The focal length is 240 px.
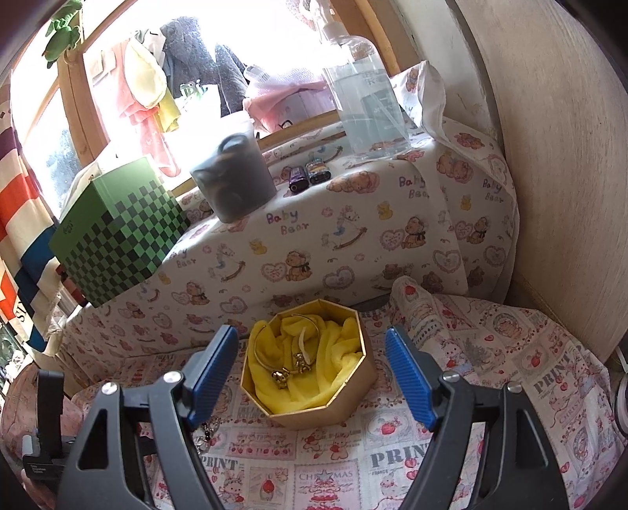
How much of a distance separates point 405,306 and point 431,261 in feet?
0.227

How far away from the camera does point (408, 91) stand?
8.33 inches

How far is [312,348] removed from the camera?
22.6cm

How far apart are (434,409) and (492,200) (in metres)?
0.262

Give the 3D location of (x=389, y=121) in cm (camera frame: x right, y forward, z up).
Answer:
(8.2, 21.3, 15.3)

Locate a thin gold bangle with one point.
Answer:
(275, 345)

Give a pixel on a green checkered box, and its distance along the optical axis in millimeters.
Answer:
(118, 235), 195 millimeters

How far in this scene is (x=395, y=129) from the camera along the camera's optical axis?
219 mm

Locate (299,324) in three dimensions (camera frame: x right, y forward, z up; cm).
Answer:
(-1.3, 23.7, -6.0)

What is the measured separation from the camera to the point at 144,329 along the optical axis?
314 millimetres

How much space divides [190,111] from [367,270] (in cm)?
69.1

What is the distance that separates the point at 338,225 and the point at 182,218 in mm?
237

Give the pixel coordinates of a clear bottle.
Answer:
(365, 106)

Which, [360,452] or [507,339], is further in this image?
[507,339]

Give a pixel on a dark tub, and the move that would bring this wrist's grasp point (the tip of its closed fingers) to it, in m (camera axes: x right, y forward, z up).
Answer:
(236, 184), offset (-0.079, 0.100, 0.119)

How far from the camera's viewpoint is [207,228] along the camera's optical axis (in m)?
0.266

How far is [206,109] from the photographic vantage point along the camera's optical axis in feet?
1.873

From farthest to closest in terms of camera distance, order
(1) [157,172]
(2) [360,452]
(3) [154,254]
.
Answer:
(1) [157,172] → (3) [154,254] → (2) [360,452]

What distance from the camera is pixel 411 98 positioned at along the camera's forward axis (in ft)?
0.686

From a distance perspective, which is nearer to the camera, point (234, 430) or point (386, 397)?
point (386, 397)

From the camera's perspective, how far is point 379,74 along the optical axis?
182mm
